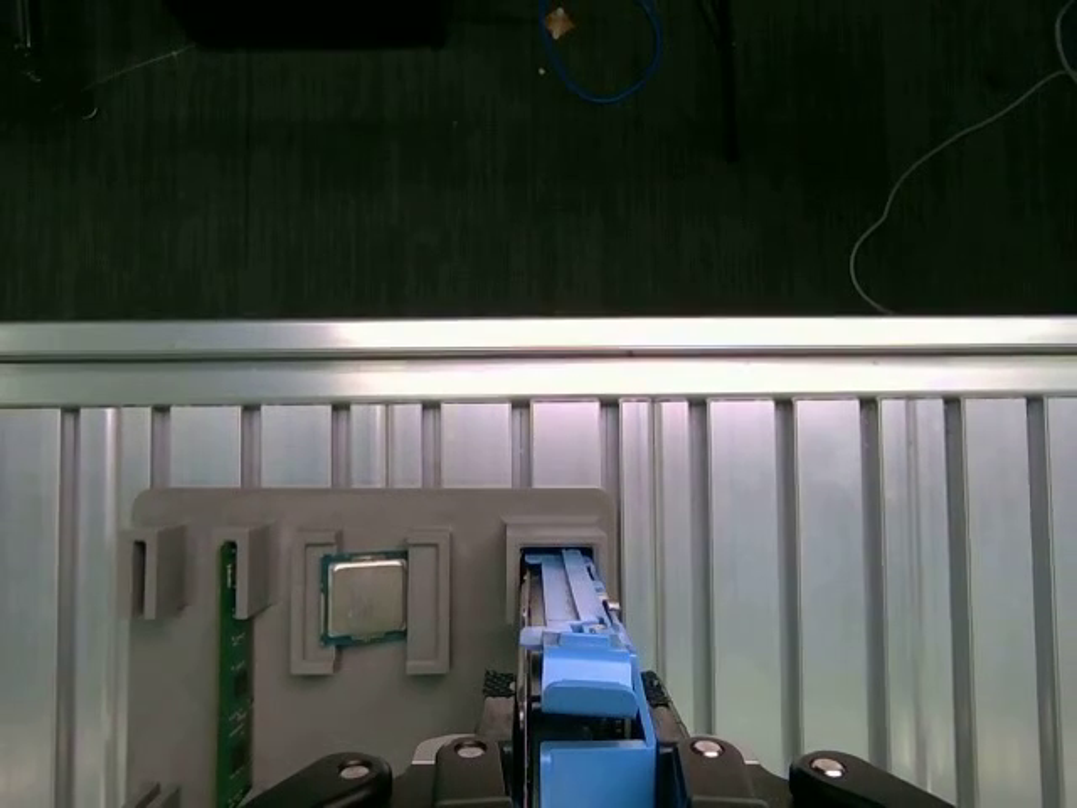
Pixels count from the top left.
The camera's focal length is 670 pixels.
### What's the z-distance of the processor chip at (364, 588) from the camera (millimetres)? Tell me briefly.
273 mm, roughly.

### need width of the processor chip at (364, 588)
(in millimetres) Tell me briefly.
34 mm, roughly.

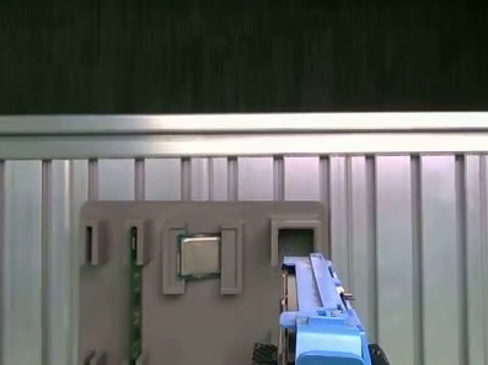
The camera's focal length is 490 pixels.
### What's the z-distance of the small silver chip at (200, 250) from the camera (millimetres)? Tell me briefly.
397 mm, roughly.

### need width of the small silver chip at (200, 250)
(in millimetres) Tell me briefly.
32 mm, roughly.

